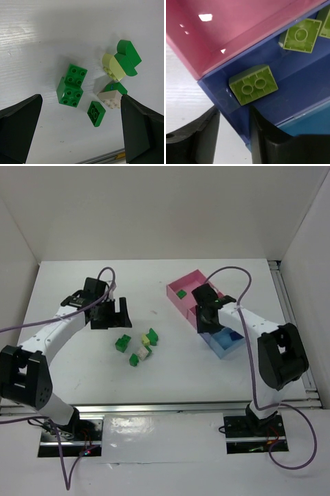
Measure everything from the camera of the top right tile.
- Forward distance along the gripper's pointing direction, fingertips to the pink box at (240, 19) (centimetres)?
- About 7.9cm along the axis.
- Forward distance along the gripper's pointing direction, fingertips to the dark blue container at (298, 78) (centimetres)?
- About 4.2cm along the axis.
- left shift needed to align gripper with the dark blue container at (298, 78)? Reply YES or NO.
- NO.
